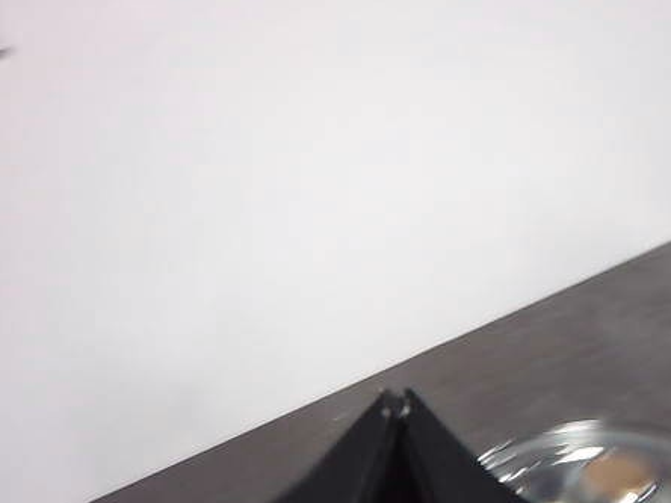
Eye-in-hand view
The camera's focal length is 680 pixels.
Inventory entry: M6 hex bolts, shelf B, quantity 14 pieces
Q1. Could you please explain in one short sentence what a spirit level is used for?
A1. A spirit level is used to check whether a surface is horizontal or vertical.

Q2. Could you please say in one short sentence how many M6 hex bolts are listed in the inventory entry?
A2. The entry lists 14 pieces.

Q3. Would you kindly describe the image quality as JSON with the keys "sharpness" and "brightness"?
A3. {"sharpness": "blurry", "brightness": "bright, with a very pale background"}

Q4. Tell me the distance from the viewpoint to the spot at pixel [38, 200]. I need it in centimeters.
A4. Close to 66.2 cm.

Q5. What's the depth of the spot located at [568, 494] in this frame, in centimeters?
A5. The depth is 37.9 cm.

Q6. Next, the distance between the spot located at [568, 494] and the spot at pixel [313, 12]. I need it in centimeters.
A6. Looks like 53.8 cm.

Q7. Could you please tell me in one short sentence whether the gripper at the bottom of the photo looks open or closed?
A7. The gripper looks closed, with its dark fingers meeting at the tip.

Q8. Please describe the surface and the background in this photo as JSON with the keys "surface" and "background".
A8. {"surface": "dark greyish-brown", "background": "plain white"}

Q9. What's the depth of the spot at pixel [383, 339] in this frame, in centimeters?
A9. About 88.4 cm.

